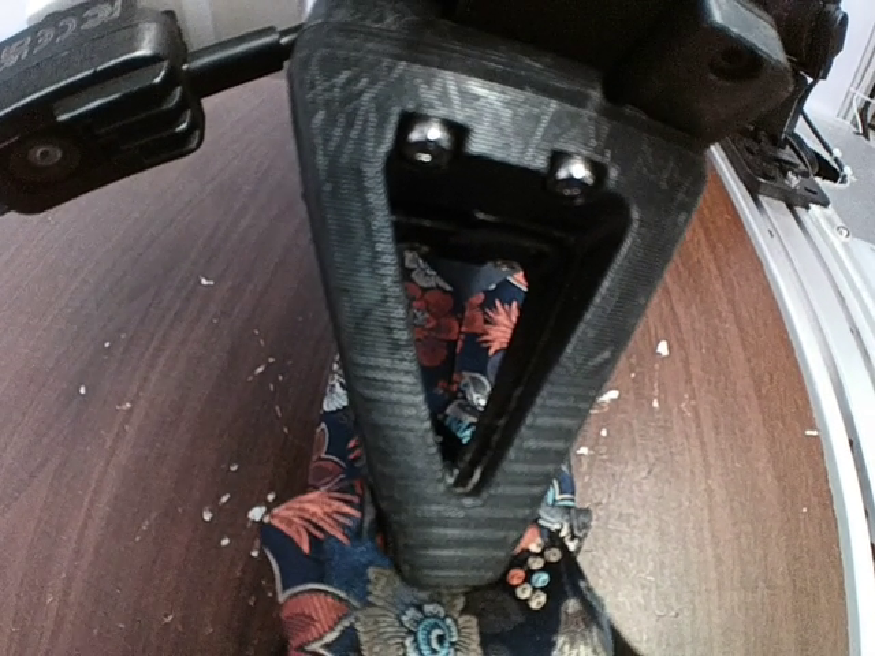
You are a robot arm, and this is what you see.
Relative to the TCP, is the patterned fabric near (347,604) off to the right? True or false?
Answer:
False
Say the depth of the patterned fabric. I need it in millimeters.
Answer:
63 mm or so.
